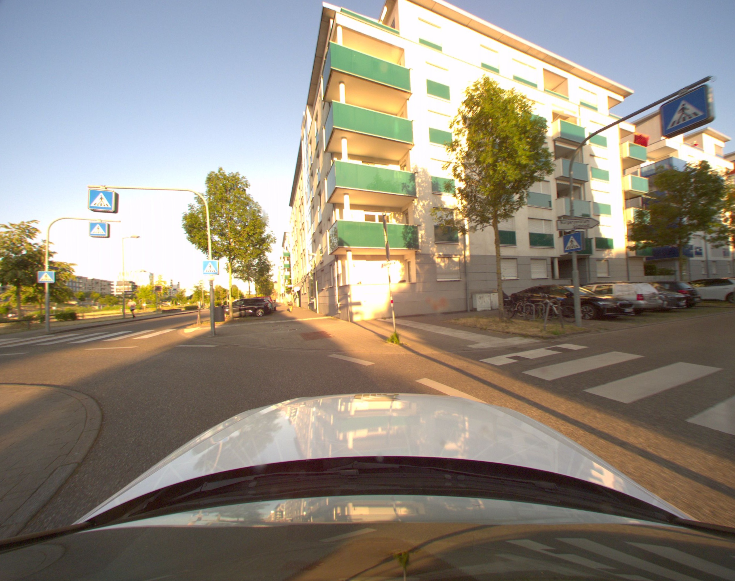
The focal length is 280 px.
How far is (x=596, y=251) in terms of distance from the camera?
21.6 meters

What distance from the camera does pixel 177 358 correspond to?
707 centimetres

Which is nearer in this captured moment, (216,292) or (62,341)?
(62,341)

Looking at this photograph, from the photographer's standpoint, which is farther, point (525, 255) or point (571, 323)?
point (525, 255)

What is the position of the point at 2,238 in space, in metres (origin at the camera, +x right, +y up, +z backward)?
(-21.78, 2.95, -16.16)

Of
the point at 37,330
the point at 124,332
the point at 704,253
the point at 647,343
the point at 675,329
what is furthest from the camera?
the point at 704,253

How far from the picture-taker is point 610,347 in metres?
6.37

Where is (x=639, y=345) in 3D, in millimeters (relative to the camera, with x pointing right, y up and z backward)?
(6333, -1317, -6542)

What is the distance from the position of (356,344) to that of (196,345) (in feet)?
18.4

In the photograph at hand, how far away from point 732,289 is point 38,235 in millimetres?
41988

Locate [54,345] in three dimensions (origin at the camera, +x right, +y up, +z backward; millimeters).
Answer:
(-11713, -2063, -10105)

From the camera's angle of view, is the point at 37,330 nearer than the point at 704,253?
Yes

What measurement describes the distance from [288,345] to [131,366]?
3613mm

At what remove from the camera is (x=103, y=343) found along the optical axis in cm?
1035

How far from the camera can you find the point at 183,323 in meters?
18.4

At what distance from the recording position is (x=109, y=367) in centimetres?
630

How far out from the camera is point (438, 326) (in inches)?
405

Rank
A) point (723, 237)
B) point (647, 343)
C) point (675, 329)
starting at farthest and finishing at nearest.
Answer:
1. point (723, 237)
2. point (675, 329)
3. point (647, 343)

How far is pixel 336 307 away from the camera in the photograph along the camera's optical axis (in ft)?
52.1

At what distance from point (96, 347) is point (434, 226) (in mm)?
15271

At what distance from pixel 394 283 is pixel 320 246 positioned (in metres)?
8.42

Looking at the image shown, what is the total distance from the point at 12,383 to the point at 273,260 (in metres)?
43.6

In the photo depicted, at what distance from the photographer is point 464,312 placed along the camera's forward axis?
15663 millimetres
